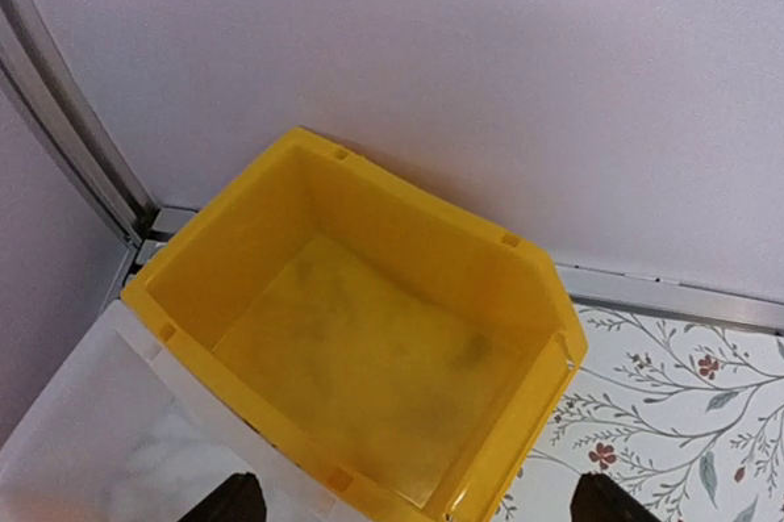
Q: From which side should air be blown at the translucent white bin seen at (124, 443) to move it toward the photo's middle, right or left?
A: left
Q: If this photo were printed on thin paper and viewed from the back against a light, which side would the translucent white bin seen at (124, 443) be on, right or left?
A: right
